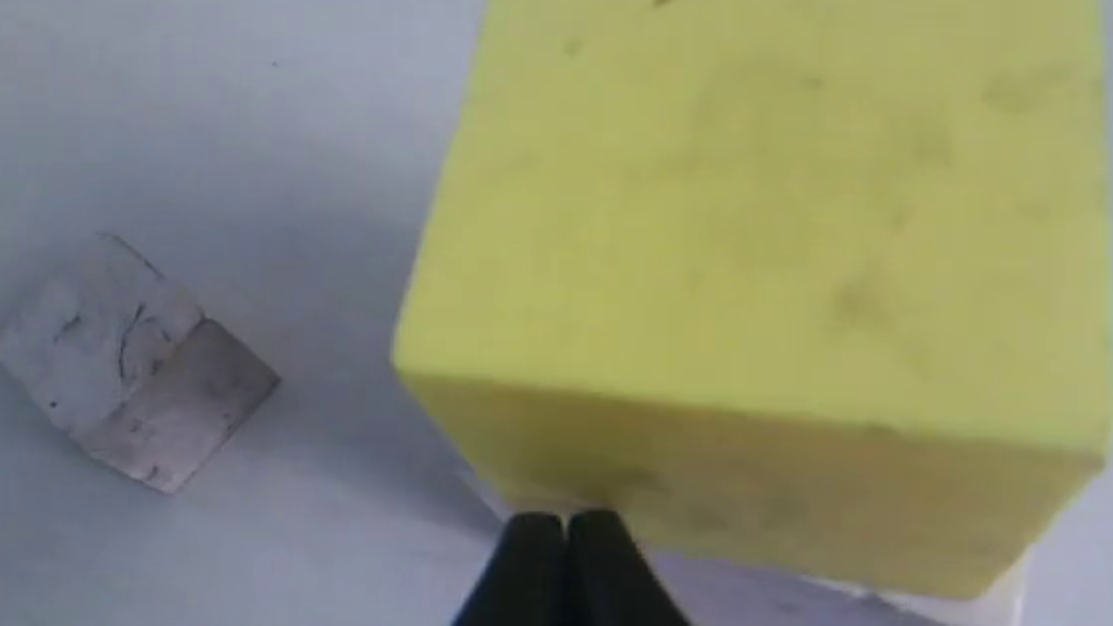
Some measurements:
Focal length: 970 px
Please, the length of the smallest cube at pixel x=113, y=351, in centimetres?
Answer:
5.6 cm
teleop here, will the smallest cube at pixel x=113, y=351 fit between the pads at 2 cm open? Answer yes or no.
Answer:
no
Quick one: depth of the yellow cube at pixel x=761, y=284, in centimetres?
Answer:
8.6 cm
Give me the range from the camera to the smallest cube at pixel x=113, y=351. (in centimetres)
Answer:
22.3 cm
